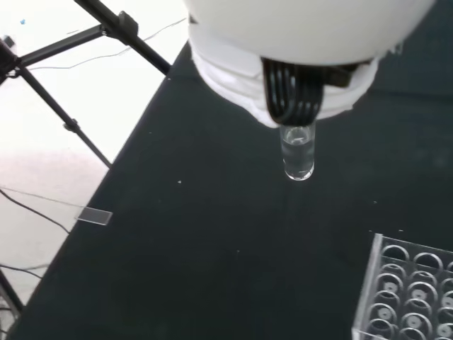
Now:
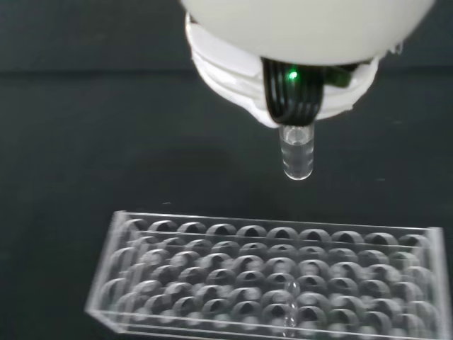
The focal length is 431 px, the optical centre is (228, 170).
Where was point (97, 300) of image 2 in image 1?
[362, 322]
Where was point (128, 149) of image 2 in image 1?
[357, 168]
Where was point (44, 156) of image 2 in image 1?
[273, 164]
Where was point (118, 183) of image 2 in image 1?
[347, 201]
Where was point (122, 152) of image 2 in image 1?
[350, 170]
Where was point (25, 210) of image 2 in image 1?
[256, 211]
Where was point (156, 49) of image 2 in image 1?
[387, 70]
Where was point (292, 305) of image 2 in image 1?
out of view
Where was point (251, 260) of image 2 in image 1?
out of view
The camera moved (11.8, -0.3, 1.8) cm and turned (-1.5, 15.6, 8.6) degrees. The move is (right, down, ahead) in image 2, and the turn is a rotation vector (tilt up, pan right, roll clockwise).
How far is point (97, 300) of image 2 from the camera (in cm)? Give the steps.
Match in image 1: (362, 322)
Lens distortion: small
With the camera's turn undone = (362, 322) rotated by (1.5, -15.6, -8.6) degrees = (259, 290)
Shift in x = 259 − 97 = 162 px
Pixels from centre = 259 − 228 = 31 px
Depth = (focal length × move right − pixels from centre × move ahead) ÷ shift = (431 × 11.8 − 31 × 1.8) ÷ 162 = (5085.8 − 55.8) ÷ 162 = 5030 ÷ 162 = 31.0 cm
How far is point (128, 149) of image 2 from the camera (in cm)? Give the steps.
Match in image 1: (357, 168)
Lens distortion: small
With the camera's turn undone = (357, 168) rotated by (1.5, -15.6, -8.6) degrees = (234, 147)
Shift in x = 234 − 128 = 106 px
Pixels from centre = 234 − 228 = 6 px
Depth = (focal length × move right − pixels from centre × move ahead) ÷ shift = (431 × 11.8 − 6 × 1.8) ÷ 106 = (5085.8 − 10.8) ÷ 106 = 5075 ÷ 106 = 47.9 cm
